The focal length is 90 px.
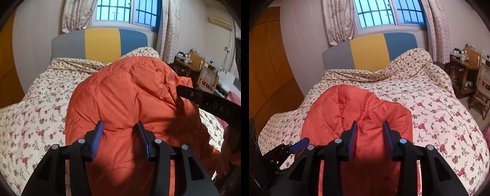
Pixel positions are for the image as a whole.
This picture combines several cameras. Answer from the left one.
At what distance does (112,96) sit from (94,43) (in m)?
0.91

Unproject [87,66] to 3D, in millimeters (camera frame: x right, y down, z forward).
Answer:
(-322, -338, 826)

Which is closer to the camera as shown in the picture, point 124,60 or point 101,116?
point 101,116

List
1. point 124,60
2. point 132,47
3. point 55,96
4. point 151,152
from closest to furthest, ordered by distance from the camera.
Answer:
1. point 151,152
2. point 124,60
3. point 55,96
4. point 132,47

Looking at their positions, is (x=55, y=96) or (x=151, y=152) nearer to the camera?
(x=151, y=152)

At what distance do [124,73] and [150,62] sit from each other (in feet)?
0.17

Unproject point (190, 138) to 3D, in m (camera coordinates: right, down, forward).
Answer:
(0.108, 0.058, 0.107)

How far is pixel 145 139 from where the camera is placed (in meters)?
0.08

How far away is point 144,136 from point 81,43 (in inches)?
39.17

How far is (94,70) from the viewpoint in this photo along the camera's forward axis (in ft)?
2.83

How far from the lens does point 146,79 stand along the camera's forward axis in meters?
0.13

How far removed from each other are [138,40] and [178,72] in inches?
37.84

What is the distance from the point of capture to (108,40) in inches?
32.55

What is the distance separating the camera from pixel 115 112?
12.6cm

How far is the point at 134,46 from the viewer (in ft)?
3.12

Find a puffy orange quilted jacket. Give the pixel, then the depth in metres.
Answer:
(132,102), 0.130 metres

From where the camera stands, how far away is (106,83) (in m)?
0.14

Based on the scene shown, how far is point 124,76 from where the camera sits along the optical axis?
0.442ft
